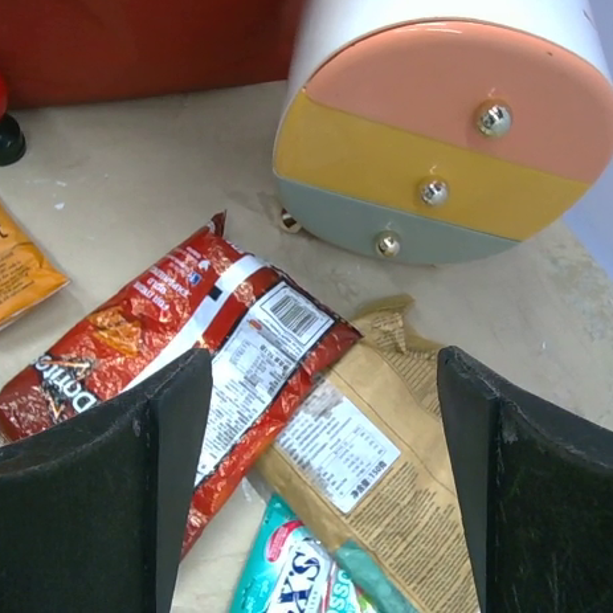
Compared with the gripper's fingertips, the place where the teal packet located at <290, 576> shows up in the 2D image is lower.
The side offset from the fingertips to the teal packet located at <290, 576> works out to 2.5 cm left.
